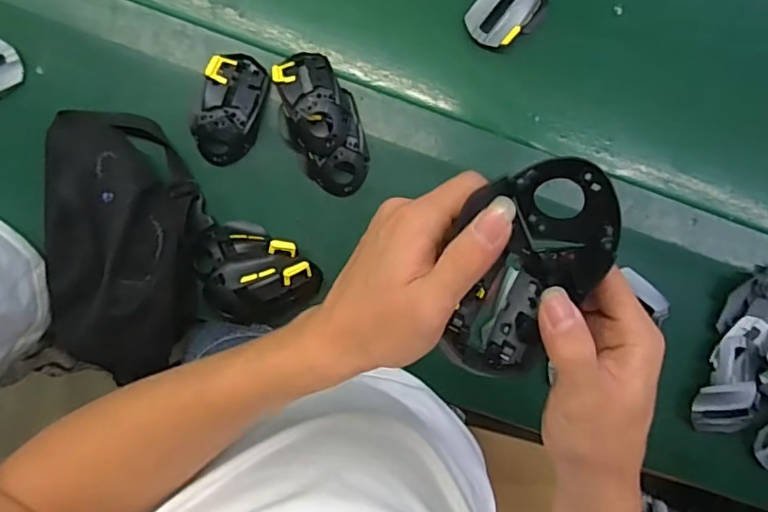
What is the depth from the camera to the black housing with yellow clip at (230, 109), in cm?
61.1
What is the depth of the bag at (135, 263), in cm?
57.2
